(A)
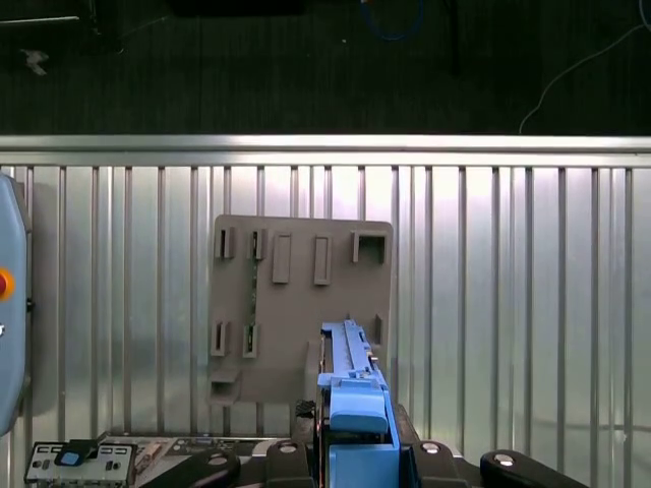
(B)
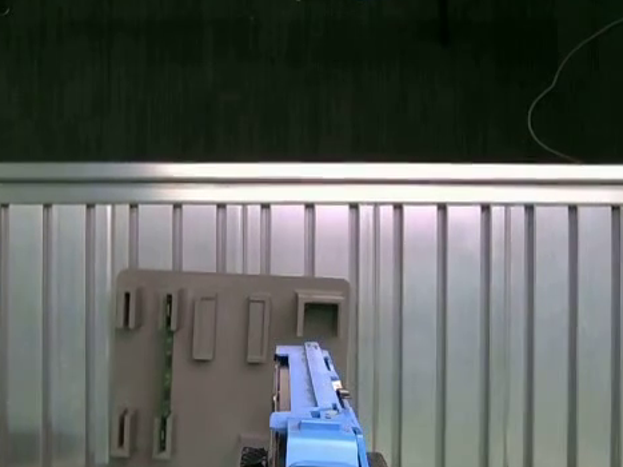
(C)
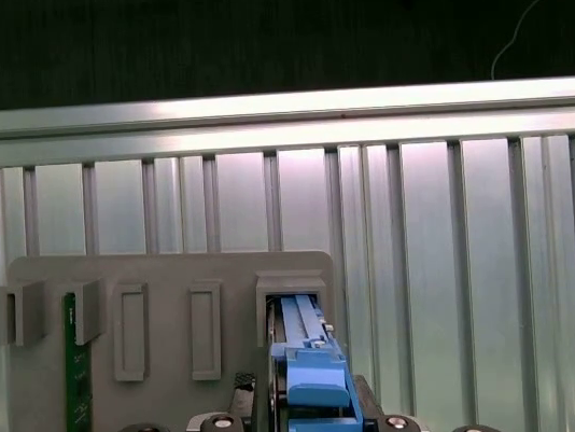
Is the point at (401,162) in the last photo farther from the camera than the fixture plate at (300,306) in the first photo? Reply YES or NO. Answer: NO
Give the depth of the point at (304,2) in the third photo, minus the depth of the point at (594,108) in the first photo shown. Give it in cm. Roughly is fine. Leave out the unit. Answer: -22
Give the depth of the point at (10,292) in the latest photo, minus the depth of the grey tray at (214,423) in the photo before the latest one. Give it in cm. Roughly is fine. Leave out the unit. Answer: -21
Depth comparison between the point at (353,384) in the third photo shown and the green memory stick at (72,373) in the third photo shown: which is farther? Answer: green memory stick at (72,373) in the third photo shown
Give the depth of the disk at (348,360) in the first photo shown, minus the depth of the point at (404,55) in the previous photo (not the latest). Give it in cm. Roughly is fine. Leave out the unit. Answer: -114
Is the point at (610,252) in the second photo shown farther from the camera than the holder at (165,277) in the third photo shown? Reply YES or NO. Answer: YES
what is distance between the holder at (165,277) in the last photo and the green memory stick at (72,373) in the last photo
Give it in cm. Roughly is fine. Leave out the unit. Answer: 8
